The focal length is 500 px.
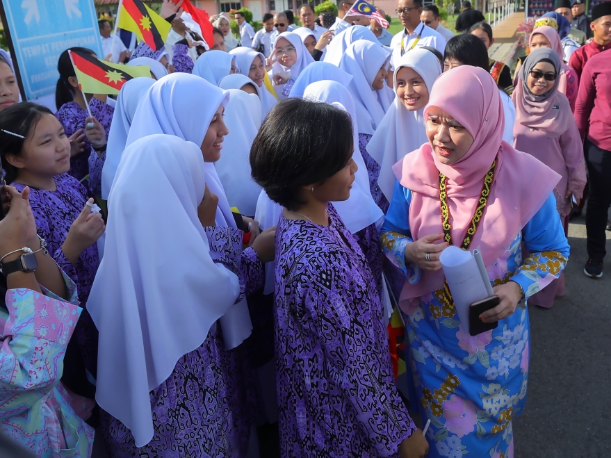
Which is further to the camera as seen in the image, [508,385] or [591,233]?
[591,233]

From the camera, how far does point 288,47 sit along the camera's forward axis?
6.03 m

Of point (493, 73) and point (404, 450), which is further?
point (493, 73)

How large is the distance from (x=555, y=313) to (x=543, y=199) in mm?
2352

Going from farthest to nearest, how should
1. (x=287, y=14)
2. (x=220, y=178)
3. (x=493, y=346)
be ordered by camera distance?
(x=287, y=14) > (x=220, y=178) > (x=493, y=346)

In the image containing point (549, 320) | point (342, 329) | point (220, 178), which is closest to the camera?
point (342, 329)

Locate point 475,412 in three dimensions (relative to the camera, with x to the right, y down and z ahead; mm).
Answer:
(656, 706, 1950)

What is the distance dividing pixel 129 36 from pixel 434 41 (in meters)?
4.73

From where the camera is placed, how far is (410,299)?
6.80 ft

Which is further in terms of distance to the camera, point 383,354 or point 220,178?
point 220,178

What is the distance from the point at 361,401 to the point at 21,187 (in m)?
1.66

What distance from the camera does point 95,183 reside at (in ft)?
11.0

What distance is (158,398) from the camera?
1.65 metres

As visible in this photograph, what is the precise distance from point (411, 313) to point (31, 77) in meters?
3.53

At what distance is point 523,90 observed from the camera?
3.95m

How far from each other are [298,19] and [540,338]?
90.7 ft

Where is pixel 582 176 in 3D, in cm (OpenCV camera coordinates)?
(203, -38, 373)

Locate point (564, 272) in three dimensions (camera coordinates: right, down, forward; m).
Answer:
(2.19, 0.37, 4.28)

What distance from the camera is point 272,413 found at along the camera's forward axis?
8.49 ft

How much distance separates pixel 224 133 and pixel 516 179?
4.17ft

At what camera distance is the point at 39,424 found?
59.4 inches

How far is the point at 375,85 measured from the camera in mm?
4187

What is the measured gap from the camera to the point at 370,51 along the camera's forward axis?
4.13 m
